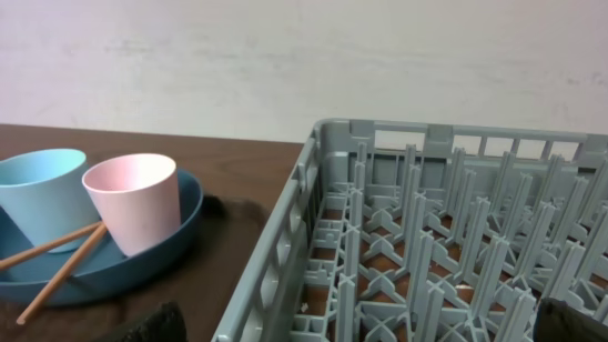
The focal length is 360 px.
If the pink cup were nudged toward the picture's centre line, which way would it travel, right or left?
right
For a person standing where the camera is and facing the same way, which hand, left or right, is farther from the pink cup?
right
